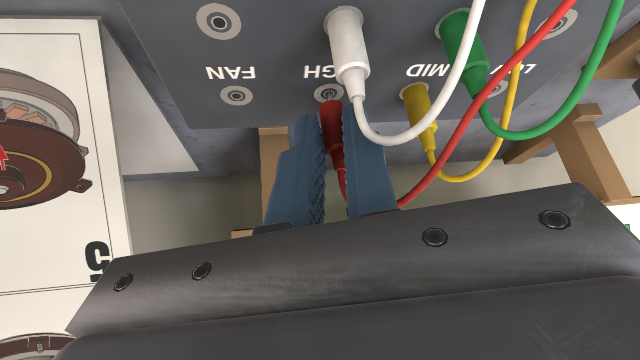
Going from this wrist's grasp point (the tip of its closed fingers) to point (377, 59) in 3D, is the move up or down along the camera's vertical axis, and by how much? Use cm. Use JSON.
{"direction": "up", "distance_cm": 3.0}

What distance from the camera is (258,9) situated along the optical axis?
0.365 ft

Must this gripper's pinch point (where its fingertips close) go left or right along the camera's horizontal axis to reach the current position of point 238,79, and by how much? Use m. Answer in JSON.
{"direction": "left", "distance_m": 0.046}

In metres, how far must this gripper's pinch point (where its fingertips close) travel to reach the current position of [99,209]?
0.133

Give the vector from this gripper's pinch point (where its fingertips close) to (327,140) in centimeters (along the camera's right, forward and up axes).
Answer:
(-0.3, -0.4, -0.7)

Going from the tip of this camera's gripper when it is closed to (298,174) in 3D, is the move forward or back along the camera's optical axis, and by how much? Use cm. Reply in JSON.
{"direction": "back", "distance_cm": 4.2}

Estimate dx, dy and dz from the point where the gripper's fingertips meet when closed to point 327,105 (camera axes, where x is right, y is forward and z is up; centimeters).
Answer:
(-0.3, 0.1, 1.1)

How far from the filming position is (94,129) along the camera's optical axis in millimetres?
157

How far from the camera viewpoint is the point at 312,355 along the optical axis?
0.154 feet

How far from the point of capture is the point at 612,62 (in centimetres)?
21.7

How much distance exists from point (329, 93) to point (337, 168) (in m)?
0.044

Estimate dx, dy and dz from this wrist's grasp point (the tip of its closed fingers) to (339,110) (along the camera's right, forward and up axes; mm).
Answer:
(3, 1, 8)

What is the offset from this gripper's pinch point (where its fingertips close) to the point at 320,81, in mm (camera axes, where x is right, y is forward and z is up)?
(-6, 2, 23)

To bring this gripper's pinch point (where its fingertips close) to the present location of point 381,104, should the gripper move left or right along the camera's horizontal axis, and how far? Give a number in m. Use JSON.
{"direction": "right", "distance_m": 0.029}

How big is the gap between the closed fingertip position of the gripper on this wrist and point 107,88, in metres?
0.118

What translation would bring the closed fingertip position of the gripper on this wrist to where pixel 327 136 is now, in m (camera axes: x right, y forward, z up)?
(-0.003, -0.004, -0.005)

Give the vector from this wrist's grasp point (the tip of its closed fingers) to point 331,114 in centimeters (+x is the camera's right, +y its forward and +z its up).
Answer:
(-0.1, -0.1, 0.6)

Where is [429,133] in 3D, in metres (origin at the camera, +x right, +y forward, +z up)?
(0.056, 0.155, 0.024)
